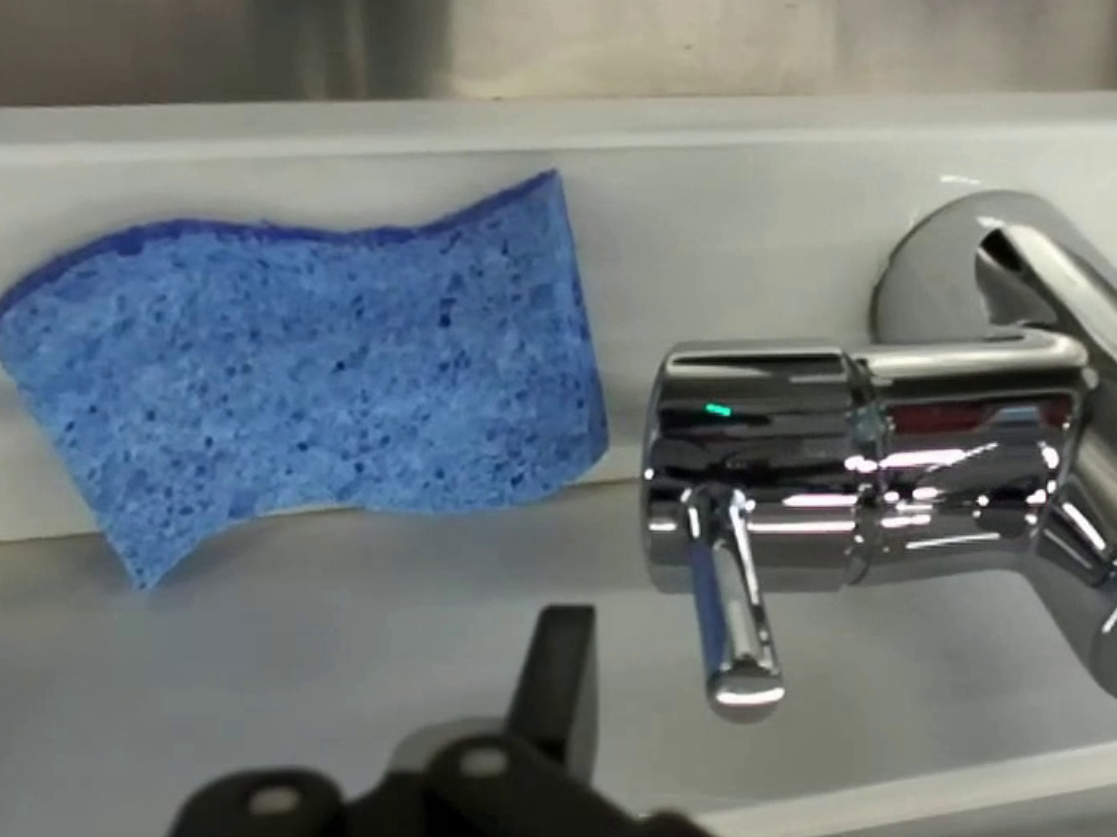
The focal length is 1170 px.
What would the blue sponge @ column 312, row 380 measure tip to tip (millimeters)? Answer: 104 millimeters.
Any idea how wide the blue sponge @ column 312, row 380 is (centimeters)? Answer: 6 centimeters.
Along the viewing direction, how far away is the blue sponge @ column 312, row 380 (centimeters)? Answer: 23 centimeters.
